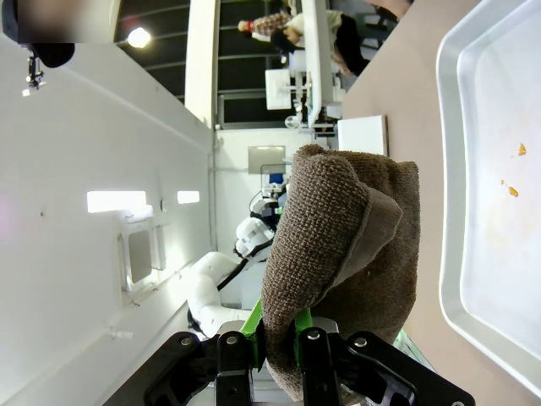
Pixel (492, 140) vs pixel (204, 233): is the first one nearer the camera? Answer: yep
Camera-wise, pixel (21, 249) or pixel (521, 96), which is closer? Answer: pixel (521, 96)
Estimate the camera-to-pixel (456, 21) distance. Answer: roughly 30 centimetres
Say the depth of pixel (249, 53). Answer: roughly 537 centimetres
